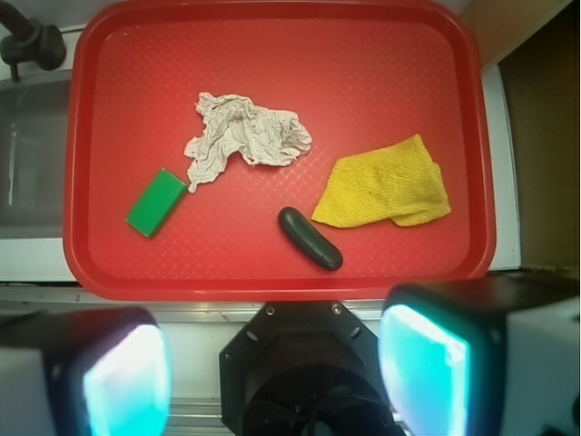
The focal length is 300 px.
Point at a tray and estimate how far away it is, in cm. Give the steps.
Location: (272, 276)
Edge pixels: (67, 150), (488, 150)
Apparent size = 488 − 67 = 421 px
True size ≈ 40.2 cm
Depth = focal length × true size / apparent size = 300 × 40.2 / 421 = 28.6 cm
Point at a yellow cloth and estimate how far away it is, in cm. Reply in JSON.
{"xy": [384, 185], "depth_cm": 26.1}
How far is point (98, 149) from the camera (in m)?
0.28
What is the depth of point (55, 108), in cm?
28.8
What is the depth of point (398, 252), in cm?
28.1
